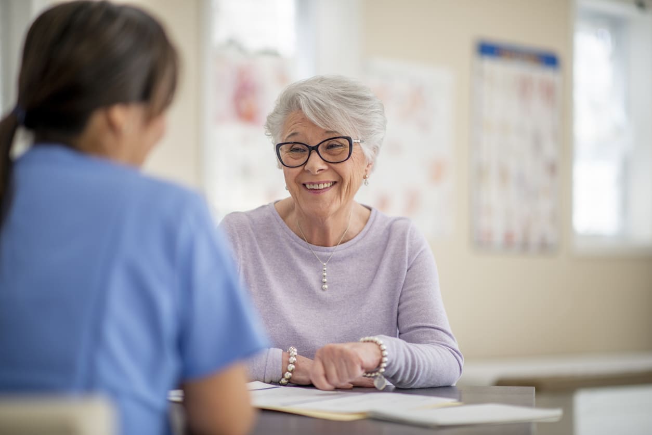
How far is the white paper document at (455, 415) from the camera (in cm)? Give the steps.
Endpoints: (373, 417), (561, 409)
Actual span ≈ 25.2 cm
Span in pixels = sqrt((561 - 373)^2 + (417 - 409)^2) = 188 px
Focal length ≈ 1310 px
Distance from the camera = focal length * actual span / span in pixels = 1310 * 25.2 / 188 = 175.6 cm
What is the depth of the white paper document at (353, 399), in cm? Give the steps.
Endpoints: (252, 390), (457, 402)
Actual span ≈ 29.1 cm
Span in pixels = sqrt((457 - 252)^2 + (402 - 390)^2) = 205 px
Distance from the camera = focal length * actual span / span in pixels = 1310 * 29.1 / 205 = 186.0 cm
